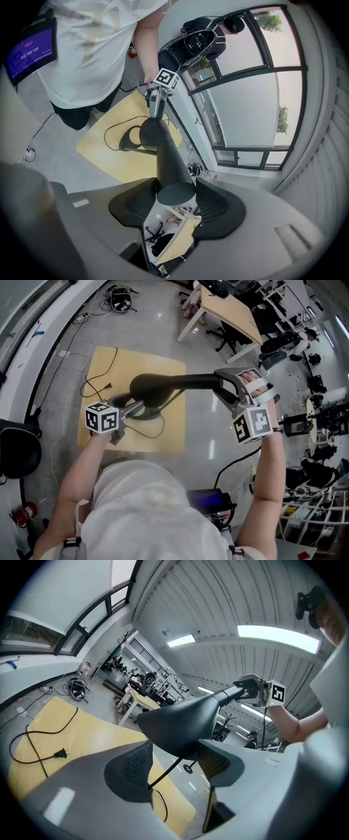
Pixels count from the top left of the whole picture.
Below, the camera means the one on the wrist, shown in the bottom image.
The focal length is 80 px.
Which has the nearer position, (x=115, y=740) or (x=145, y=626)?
(x=115, y=740)

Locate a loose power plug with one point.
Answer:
[61, 753]

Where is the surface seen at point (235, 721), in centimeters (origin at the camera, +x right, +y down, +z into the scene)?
(405.8, 140.8, 456.0)

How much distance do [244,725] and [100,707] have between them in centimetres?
693.0

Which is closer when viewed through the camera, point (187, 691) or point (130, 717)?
point (130, 717)

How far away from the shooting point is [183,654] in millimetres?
3106

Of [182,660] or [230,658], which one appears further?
[182,660]

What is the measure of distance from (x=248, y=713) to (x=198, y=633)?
406.0cm

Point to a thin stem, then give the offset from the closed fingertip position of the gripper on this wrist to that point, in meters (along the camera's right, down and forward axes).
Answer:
[166, 772], offset (-0.030, 0.170, 0.096)

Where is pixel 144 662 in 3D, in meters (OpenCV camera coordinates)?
(-1.852, -2.400, 4.851)

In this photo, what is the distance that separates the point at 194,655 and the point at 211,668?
2.563 ft

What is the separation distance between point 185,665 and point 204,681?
1.226 metres

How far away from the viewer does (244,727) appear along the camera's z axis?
4.182 metres

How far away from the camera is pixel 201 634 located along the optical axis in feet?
5.675

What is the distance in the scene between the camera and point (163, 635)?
8.805 ft

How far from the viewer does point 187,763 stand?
2.184 m

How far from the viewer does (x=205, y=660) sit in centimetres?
256.4

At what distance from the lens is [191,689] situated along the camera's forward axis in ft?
15.730

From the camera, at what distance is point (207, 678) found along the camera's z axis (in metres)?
3.495
